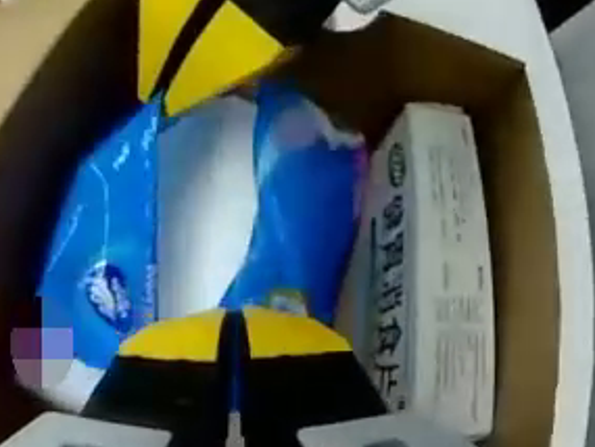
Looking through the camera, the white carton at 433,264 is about 131 millimeters away.
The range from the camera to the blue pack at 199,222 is 131 millimeters.
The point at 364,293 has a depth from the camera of 165 millimeters.
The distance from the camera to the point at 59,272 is 114 millimeters.
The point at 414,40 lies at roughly 140 millimeters from the camera.
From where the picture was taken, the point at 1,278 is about 103 millimeters away.
